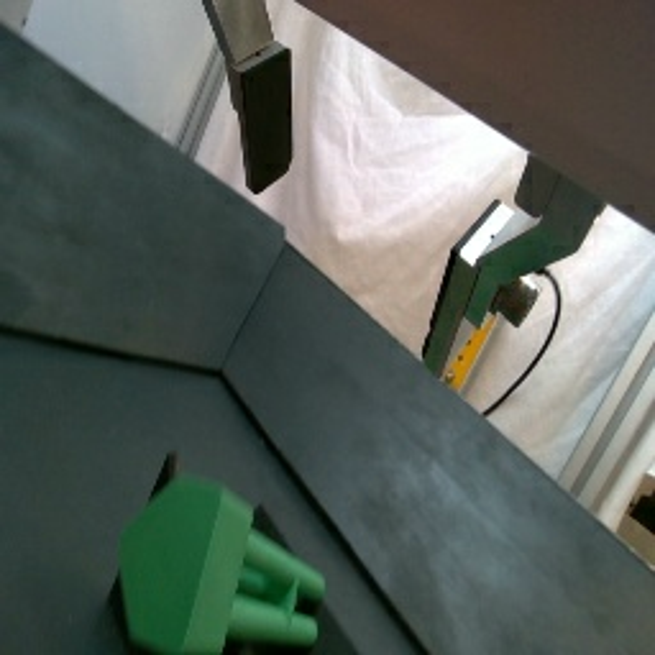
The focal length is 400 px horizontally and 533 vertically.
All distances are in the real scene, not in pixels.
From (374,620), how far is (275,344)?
0.282 metres

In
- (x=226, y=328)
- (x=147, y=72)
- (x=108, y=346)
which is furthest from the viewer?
(x=147, y=72)

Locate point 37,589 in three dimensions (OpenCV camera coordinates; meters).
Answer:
(-0.143, 0.099, 0.201)

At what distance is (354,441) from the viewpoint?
452 mm

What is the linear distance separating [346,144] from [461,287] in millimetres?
662

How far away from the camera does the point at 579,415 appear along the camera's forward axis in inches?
19.47

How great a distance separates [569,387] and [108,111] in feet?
1.955

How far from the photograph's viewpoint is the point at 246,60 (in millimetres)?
128

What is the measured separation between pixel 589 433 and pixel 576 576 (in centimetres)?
14.3

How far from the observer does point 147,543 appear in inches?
5.48

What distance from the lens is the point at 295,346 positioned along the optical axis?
20.98 inches

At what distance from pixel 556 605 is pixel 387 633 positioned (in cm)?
15.5

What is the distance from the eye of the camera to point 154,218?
0.457 m

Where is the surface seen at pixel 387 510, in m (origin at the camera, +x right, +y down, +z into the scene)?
(0.069, 0.138, 0.407)

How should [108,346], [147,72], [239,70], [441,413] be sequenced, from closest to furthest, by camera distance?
[239,70], [108,346], [441,413], [147,72]

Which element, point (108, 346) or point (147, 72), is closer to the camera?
point (108, 346)

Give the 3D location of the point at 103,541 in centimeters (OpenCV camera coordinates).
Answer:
(-13.3, 9.7, 24.4)

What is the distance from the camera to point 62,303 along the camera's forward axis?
0.362 metres

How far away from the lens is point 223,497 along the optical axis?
0.140 meters

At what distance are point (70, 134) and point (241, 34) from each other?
0.349 metres

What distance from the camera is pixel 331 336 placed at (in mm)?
542

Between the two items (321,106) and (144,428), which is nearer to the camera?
(144,428)

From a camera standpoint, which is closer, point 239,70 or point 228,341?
point 239,70
